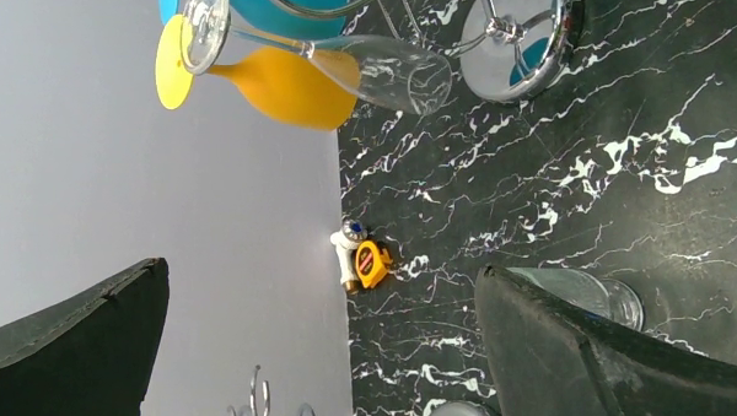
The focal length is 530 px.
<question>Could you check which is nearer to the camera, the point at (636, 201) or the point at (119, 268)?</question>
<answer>point at (636, 201)</answer>
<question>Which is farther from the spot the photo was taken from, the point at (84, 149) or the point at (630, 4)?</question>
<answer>point at (84, 149)</answer>
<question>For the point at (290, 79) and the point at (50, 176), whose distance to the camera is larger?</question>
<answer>point at (50, 176)</answer>
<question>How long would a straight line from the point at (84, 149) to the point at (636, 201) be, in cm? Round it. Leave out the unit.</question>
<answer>63</answer>
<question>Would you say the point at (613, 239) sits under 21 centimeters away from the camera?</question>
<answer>no</answer>
